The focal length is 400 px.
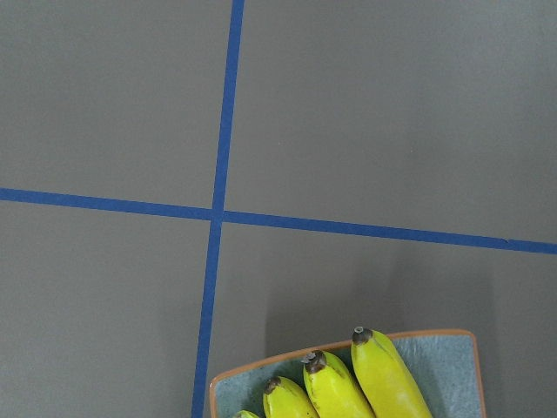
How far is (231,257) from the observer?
1.177 feet

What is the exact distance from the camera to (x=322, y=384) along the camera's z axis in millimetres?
284

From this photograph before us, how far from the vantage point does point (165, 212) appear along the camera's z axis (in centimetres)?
35.3

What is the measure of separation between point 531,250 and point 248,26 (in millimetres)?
334

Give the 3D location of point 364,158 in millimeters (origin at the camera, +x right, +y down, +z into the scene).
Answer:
(78, -47, 366)

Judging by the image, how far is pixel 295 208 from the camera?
36.3cm

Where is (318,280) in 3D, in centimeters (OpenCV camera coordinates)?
(3.7, 6.4, 36.6)

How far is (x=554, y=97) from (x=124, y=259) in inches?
16.67

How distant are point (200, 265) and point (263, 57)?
7.54 inches

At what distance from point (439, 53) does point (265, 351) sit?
12.37 inches

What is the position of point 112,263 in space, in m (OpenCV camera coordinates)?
(-0.144, 0.046, 0.350)

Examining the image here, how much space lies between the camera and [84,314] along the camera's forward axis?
34.9 cm

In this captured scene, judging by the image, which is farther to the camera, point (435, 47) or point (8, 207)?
point (435, 47)

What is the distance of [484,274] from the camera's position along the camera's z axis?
38.0 centimetres

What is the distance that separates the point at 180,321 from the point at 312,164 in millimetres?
182

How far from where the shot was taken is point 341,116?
0.364m

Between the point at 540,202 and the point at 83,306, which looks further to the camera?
the point at 540,202

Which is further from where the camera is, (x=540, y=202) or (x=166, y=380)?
(x=540, y=202)

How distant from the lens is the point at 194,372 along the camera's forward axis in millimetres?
358

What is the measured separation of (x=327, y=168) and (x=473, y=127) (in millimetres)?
142

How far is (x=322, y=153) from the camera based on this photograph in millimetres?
363
